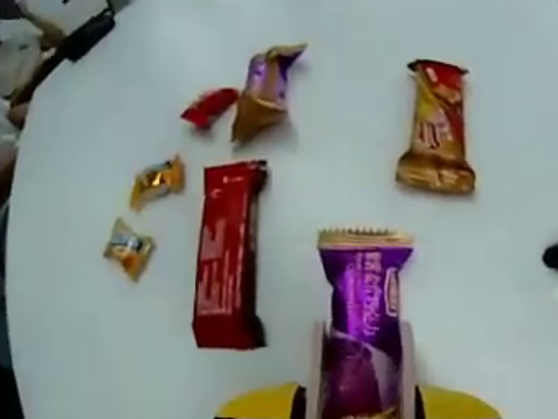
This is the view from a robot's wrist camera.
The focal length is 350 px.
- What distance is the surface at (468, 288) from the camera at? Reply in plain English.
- The surface at (468, 288) sits about 12.4 cm away.
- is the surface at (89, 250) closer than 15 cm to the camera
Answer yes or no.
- No
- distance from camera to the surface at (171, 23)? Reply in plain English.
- Estimated at 36.4 cm.
